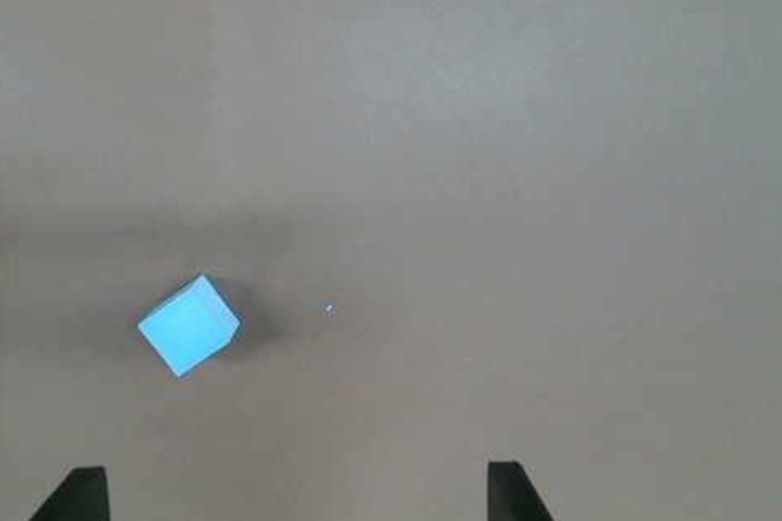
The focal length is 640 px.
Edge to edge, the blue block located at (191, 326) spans 2.9 inches.
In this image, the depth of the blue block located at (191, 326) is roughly 22.6 inches.
